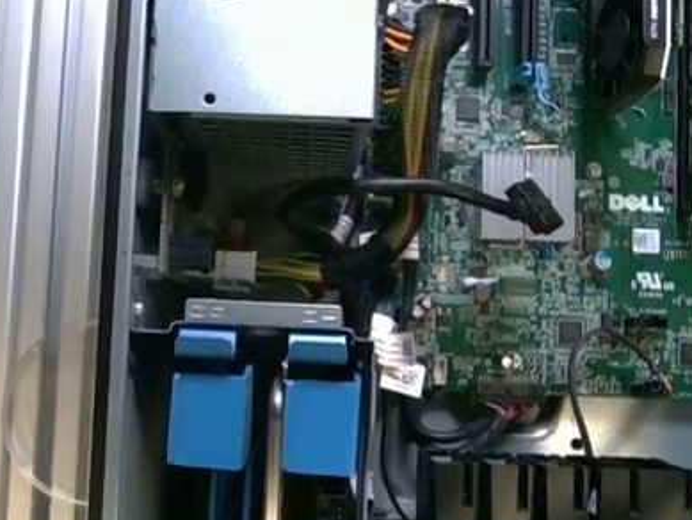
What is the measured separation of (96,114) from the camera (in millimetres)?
366

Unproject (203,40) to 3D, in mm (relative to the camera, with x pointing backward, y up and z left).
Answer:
(-197, 62, 40)

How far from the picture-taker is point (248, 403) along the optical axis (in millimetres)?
201

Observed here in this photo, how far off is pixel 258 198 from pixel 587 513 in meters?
0.179

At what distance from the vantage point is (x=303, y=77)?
197 mm

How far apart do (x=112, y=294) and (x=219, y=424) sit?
0.047m

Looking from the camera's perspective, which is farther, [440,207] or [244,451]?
[440,207]

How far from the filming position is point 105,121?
0.366 m

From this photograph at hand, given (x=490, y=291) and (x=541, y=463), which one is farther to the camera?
(x=490, y=291)

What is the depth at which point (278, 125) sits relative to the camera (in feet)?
0.668

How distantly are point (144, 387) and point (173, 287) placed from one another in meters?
0.041

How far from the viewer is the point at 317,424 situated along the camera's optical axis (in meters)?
0.197

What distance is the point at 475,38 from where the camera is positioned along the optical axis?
1.156 feet

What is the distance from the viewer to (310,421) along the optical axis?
0.197m

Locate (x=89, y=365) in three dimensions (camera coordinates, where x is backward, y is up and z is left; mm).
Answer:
(-351, -55, 133)

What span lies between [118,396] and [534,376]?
8.74 inches

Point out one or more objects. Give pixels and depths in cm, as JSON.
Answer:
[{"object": "disk", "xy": [324, 406], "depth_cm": 19.8}]

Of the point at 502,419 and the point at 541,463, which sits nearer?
the point at 541,463
